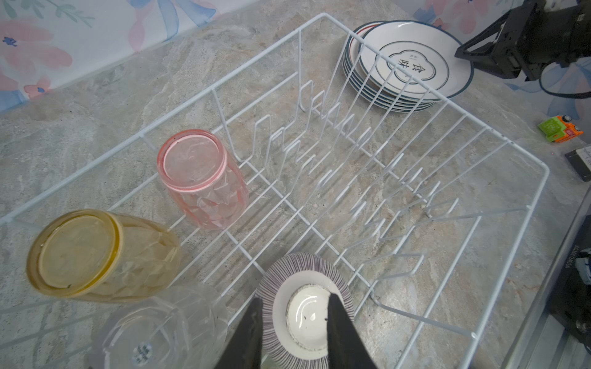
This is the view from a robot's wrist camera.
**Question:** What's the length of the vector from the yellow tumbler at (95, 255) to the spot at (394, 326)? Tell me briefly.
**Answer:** Roughly 32.0 cm in a straight line.

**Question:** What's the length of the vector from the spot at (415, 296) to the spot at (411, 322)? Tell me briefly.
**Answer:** Roughly 3.1 cm in a straight line.

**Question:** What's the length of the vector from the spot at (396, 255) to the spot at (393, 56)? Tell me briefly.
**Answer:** Roughly 36.2 cm in a straight line.

